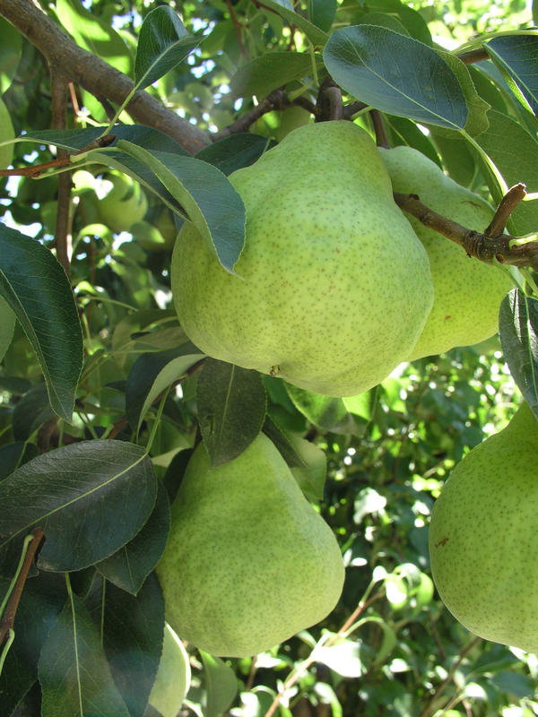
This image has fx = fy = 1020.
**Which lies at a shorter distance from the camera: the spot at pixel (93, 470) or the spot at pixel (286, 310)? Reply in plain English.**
Of the spot at pixel (93, 470) and the spot at pixel (286, 310), nearest the camera position is the spot at pixel (286, 310).

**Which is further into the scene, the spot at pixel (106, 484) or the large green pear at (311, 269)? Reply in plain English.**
Looking at the spot at pixel (106, 484) and the large green pear at (311, 269), the one further back is the spot at pixel (106, 484).

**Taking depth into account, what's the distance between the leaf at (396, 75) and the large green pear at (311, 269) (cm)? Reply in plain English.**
The actual distance between the leaf at (396, 75) and the large green pear at (311, 269) is close to 8.8 centimeters.

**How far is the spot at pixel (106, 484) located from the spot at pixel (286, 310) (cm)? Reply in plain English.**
The spot at pixel (106, 484) and the spot at pixel (286, 310) sit about 12.2 centimeters from each other.

